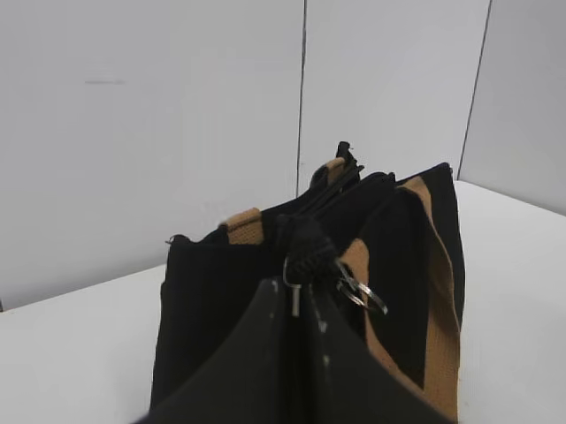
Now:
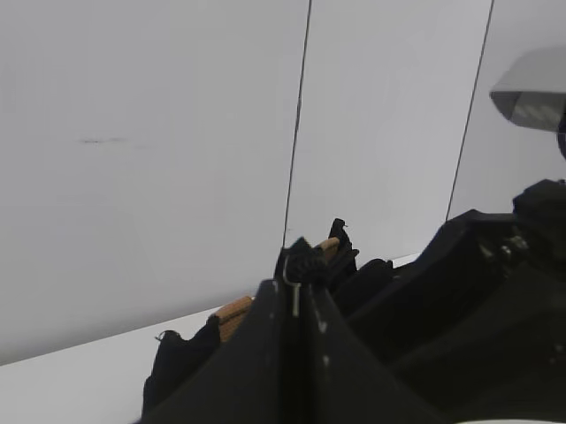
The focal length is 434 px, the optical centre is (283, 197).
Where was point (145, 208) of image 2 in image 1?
[155, 148]
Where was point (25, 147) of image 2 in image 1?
[31, 90]
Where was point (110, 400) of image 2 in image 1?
[137, 327]
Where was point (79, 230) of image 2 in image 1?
[93, 171]
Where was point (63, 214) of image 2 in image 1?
[75, 156]
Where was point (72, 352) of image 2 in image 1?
[98, 288]
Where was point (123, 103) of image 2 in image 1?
[122, 41]
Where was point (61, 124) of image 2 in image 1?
[63, 64]
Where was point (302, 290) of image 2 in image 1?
on the gripper
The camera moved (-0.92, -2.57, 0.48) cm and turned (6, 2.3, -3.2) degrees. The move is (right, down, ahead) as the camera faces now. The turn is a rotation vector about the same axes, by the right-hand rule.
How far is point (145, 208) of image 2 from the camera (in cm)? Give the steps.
Match in image 1: (155, 148)
Lens distortion: small
Corrected for the turn = (155, 148) rotated by (-6, -2.3, 3.2) degrees = (139, 186)
Shift in y = 186 - 208 = -22 px
Pixels from centre = 186 - 197 = -11 px
Depth = (focal length * move down - pixels from centre * move ahead) / shift = (434 * (-2.57) - (-11) * 0.48) / (-22) = (-1115.38 - (-5.28)) / (-22) = -1110.1 / (-22) = 50.5 cm
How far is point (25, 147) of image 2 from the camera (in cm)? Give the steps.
Match in image 1: (31, 90)
Lens distortion: small
Corrected for the turn = (31, 90) rotated by (-6, -2.3, 3.2) degrees = (18, 121)
Shift in y = 121 - 147 = -26 px
Pixels from centre = 121 - 197 = -76 px
Depth = (focal length * move down - pixels from centre * move ahead) / shift = (434 * (-2.57) - (-76) * 0.48) / (-26) = (-1115.38 - (-36.48)) / (-26) = -1078.9 / (-26) = 41.5 cm
